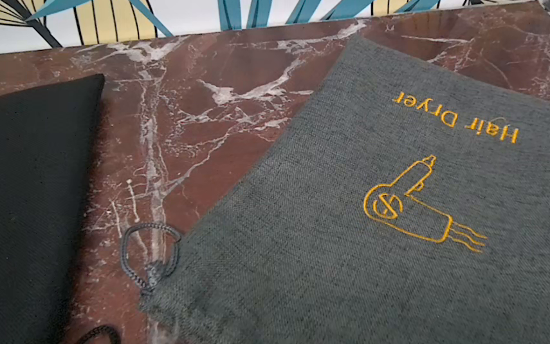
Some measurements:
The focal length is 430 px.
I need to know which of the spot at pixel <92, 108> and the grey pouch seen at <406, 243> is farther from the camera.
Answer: the spot at pixel <92, 108>
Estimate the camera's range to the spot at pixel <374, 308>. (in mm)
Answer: 207 mm
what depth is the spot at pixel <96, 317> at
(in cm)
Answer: 24 cm
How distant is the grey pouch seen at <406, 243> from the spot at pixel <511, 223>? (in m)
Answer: 0.06 m
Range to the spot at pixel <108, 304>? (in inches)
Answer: 10 in
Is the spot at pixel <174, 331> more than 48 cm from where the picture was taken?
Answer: nope
